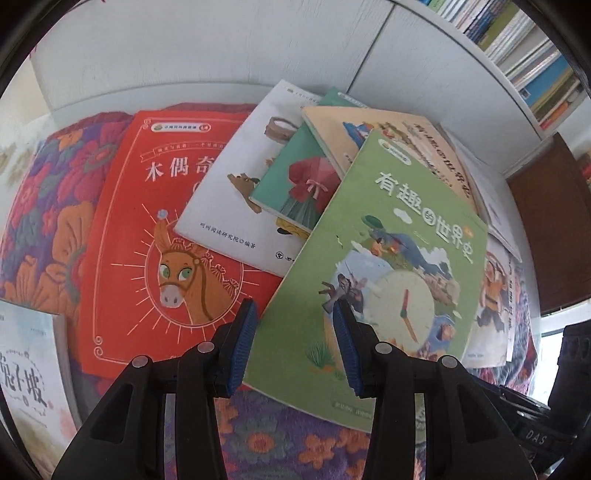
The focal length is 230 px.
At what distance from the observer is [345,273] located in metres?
0.138

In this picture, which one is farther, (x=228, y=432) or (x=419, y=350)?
(x=419, y=350)

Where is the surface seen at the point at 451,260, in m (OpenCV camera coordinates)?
(0.134, 0.013, 0.159)

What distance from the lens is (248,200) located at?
0.148 metres

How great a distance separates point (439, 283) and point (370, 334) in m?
0.101

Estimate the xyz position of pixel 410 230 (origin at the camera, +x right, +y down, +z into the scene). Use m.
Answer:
(0.090, -0.012, 0.158)

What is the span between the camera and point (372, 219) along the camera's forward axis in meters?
0.153

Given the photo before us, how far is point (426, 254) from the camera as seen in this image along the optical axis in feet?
0.508

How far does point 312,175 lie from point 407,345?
0.471ft

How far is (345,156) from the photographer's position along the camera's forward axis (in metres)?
0.178

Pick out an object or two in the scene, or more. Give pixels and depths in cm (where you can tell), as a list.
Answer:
- glossy green rectangular paperback [377, 259]: 14.5 cm
- floral cloth [55, 207]

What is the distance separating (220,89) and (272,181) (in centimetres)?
17.2

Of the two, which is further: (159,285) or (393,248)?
(393,248)

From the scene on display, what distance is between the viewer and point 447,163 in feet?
0.746

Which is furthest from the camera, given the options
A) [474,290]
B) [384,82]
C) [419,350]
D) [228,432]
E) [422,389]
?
[384,82]

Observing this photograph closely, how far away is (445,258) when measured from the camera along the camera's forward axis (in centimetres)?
15.9

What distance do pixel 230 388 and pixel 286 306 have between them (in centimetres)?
6.4

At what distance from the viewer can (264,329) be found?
120 mm
